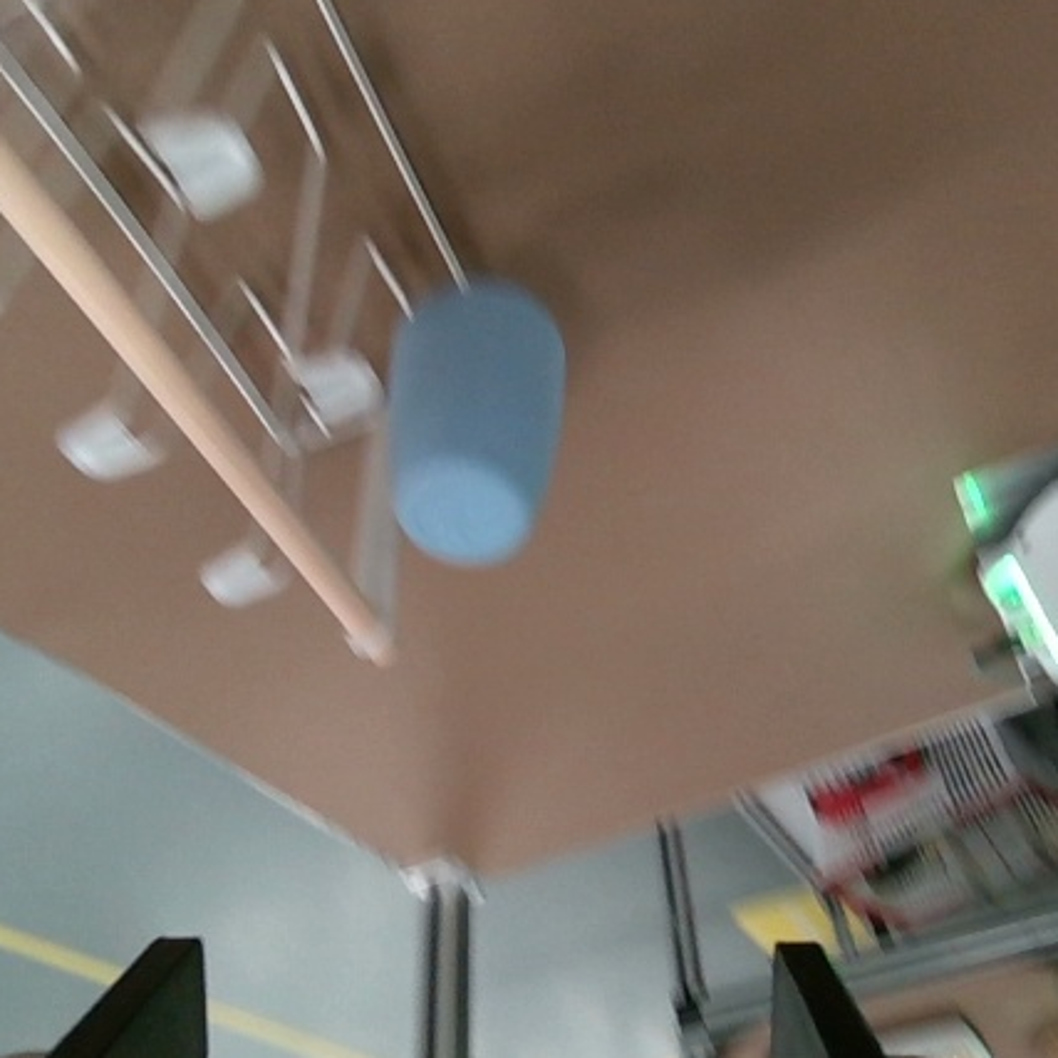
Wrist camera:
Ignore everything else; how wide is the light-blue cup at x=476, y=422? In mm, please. 70 millimeters
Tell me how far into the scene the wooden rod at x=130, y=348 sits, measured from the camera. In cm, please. 20.3 centimeters
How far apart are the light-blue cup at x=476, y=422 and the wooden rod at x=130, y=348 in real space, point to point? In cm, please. 17.4 centimeters
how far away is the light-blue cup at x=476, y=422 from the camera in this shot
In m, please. 0.365 meters
